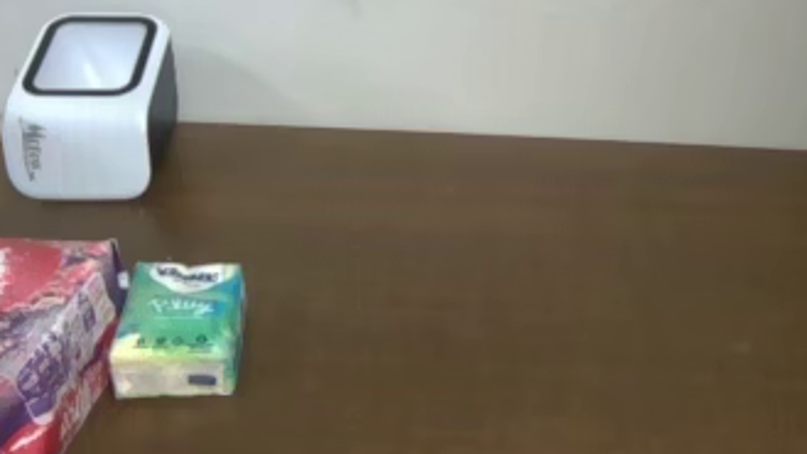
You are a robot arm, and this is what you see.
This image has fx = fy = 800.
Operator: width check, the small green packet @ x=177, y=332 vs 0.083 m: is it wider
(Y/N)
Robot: N
